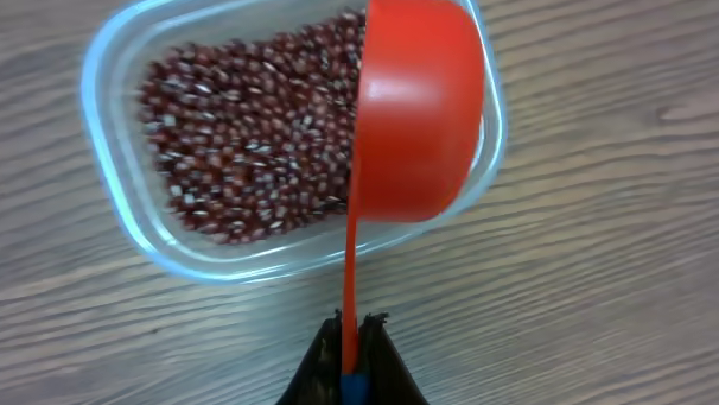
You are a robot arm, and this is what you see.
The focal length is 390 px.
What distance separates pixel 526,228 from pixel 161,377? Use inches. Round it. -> 9 in
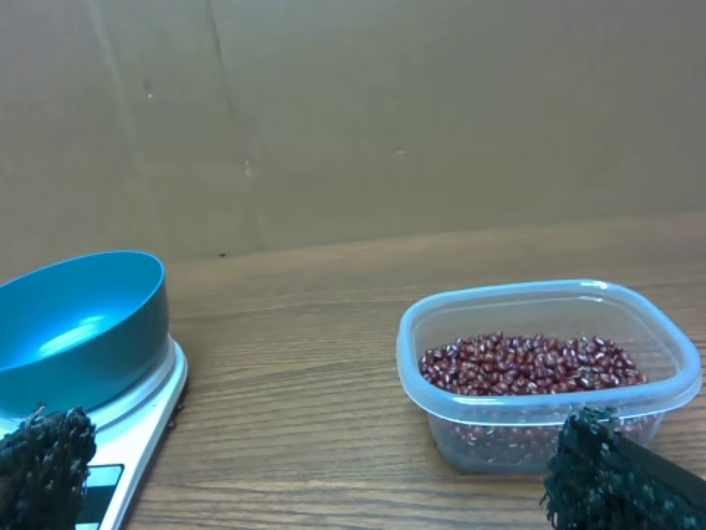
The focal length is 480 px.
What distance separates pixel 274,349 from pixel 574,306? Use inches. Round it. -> 10 in
